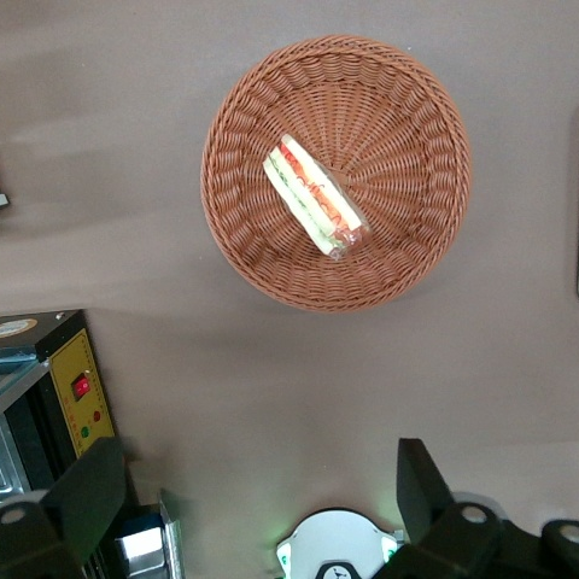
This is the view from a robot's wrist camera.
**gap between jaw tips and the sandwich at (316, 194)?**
0.347 m

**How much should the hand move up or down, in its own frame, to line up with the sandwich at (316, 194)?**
up by 0.101 m

